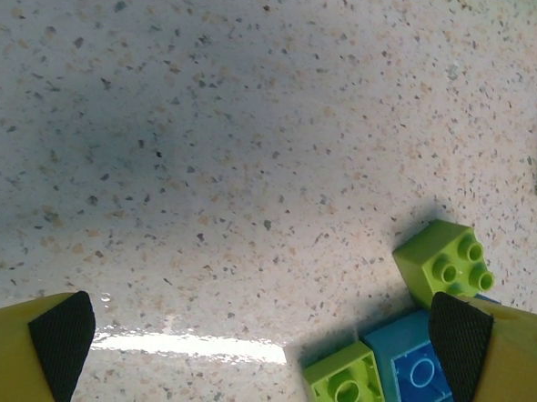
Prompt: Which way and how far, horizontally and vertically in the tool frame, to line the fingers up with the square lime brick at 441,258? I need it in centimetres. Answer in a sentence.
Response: The sideways and vertical offset from the gripper's axis to the square lime brick at 441,258 is 7.9 cm right and 2.6 cm down.

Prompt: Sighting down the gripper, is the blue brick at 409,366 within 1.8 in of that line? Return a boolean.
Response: false

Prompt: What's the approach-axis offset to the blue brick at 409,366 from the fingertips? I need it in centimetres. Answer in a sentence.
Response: Ignoring sideways offset, the blue brick at 409,366 is ahead of the fingertips along the gripper's pointing direction by 3.3 cm.

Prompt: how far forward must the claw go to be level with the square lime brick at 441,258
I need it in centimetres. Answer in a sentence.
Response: Measured along the approach axis, the fingertips are short of the square lime brick at 441,258 by 5.6 cm.

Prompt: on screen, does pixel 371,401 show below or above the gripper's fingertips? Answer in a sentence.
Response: In the picture, pixel 371,401 is below the gripper's fingertips.

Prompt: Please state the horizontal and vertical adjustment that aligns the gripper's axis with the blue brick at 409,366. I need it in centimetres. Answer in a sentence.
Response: The alignment correction needed for the blue brick at 409,366 in the tool frame is 6.4 cm right and 6.6 cm down.

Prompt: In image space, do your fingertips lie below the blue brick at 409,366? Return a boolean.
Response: False.

